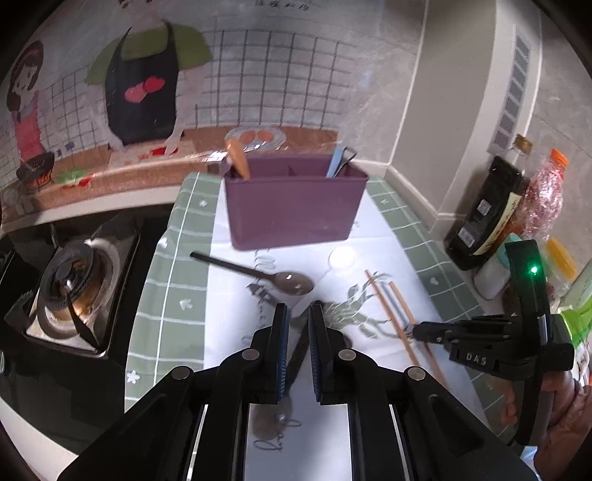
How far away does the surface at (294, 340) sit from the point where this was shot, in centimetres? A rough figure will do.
It's about 23 centimetres away.
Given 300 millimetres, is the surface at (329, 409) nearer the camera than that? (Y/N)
Y
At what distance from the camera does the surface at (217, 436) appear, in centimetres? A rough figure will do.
The surface at (217, 436) sits about 4 centimetres away.
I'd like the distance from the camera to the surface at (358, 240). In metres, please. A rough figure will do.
Its depth is about 0.36 metres.
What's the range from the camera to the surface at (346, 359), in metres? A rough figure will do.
Around 0.08 metres.
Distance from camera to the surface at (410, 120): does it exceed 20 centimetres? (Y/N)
Y
